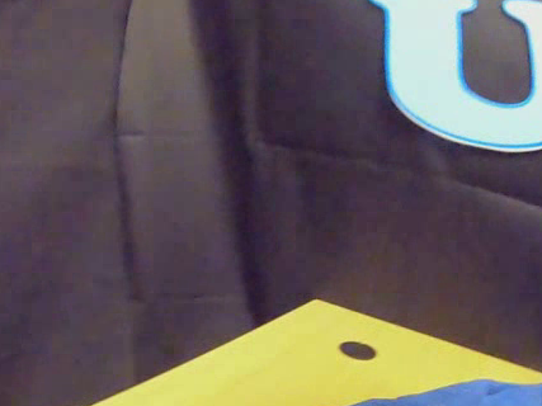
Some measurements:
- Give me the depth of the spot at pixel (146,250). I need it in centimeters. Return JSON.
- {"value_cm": 74.9}
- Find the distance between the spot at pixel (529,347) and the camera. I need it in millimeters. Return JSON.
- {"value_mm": 474}
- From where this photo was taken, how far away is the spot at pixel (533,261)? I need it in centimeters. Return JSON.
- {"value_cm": 48.0}
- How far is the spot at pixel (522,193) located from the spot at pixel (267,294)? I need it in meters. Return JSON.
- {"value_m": 0.505}
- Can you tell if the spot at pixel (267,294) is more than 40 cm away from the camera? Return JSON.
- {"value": true}
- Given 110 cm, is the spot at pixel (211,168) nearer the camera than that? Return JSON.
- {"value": true}
